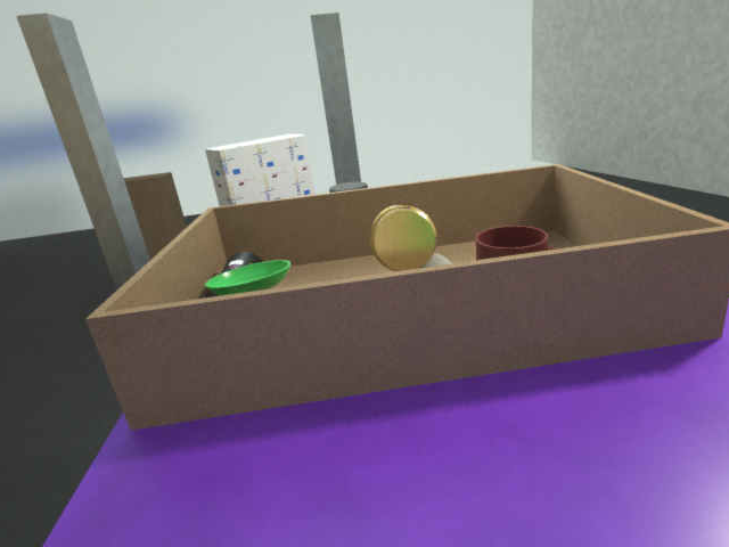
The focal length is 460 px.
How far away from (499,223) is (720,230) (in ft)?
1.344

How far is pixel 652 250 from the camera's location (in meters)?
0.415

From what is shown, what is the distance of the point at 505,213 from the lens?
0.800m

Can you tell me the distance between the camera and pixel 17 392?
7.149 ft

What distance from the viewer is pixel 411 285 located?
416 millimetres

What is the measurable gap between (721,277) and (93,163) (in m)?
2.474

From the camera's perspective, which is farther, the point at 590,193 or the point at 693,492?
the point at 590,193

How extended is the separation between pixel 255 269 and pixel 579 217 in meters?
0.500

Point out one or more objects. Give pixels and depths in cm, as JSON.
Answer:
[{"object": "bowl", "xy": [248, 276], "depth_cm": 62.1}, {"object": "jar", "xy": [403, 238], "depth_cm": 50.3}]

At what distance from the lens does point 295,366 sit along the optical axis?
44.1 centimetres

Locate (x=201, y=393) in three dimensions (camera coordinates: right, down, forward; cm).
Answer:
(-15.3, 11.3, 44.7)

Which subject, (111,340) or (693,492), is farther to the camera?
(111,340)

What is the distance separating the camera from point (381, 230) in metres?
0.502

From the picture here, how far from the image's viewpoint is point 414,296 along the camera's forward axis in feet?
1.381

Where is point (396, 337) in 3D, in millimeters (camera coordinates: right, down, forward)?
(31, 61, 436)

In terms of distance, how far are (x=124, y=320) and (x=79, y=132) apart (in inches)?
86.04

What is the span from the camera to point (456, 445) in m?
0.375

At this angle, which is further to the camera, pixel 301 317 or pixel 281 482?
pixel 301 317
